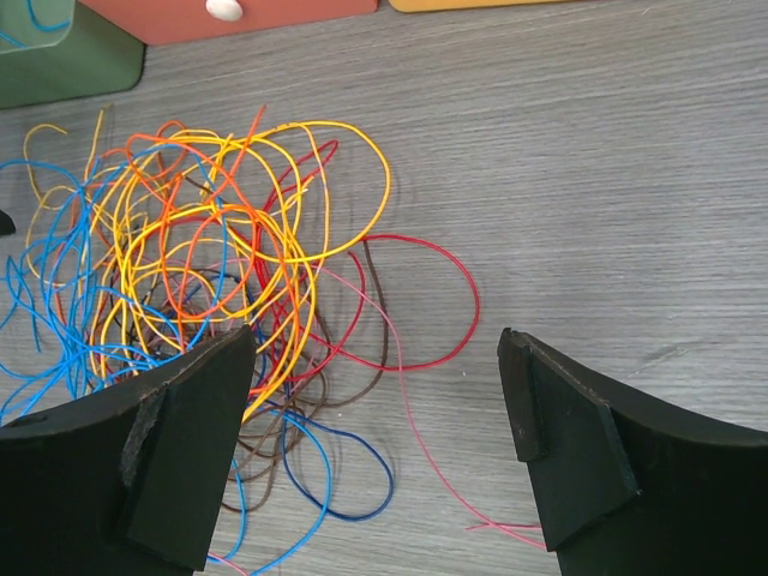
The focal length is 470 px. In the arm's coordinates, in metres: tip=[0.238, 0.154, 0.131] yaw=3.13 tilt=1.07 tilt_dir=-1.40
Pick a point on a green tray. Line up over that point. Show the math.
Green tray: pixel (89, 59)
Where the gripper would land: (448, 353)
Error right in the image ≈ -0.229 m
Error up in the image ≈ 0.195 m
Image right, in the arm's axes = (cos(yaw), sin(yaw)) = (cos(3.13), sin(3.13)) = (-1.000, 0.012)
Image up, in the arm's axes = (-sin(yaw), cos(yaw)) = (-0.012, -1.000)
Move = error right · image right + error up · image up = -0.229 · (-1.000, 0.012) + 0.195 · (-0.012, -1.000) = (0.227, -0.198) m
Goal = tip + move = (0.238, 0.154) + (0.227, -0.198) = (0.465, -0.044) m
Distance to move = √(0.227² + (-0.198)²) = 0.301 m
Lined up to begin with (within 0.02 m)? 0.301 ≥ 0.02, so no
